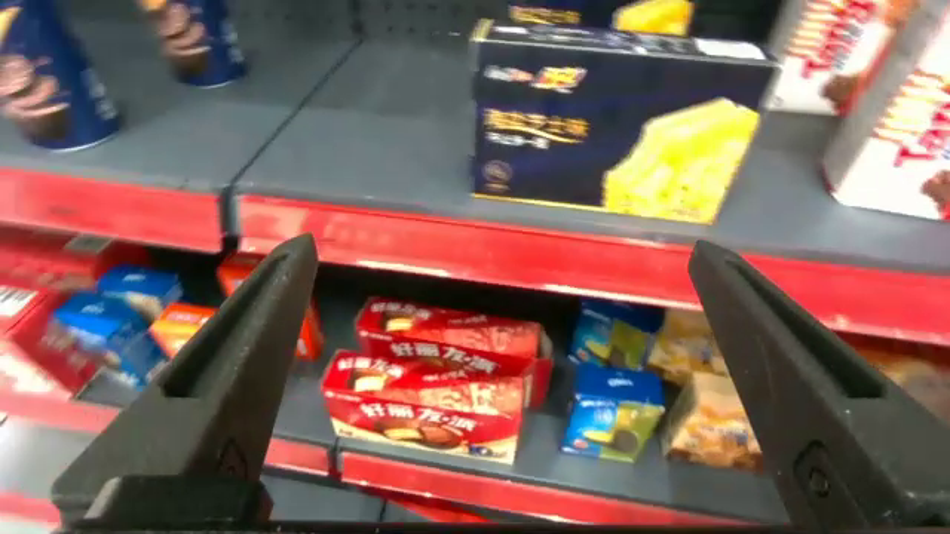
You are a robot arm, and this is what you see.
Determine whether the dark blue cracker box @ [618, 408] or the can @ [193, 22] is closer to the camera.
the can
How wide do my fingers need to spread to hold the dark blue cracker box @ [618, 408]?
8.2 centimetres
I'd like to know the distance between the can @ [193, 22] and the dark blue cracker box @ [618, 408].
48.4 centimetres
